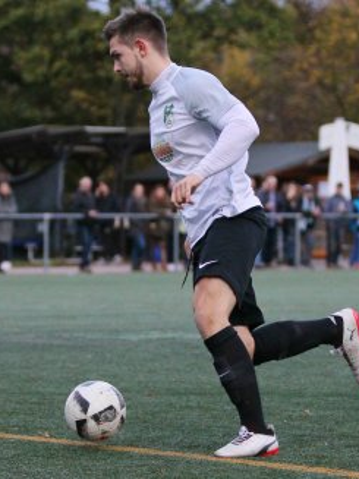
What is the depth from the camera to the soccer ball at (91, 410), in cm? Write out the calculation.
Opposite edges: (63, 410), (126, 410)
Actual size across the view: about 27.9 cm
Apparent size = 126 - 63 = 63 px
Focal length: about 1440 px
Distance = focal length * actual size / apparent size = 1440 * 27.9 / 63 = 637.7 cm
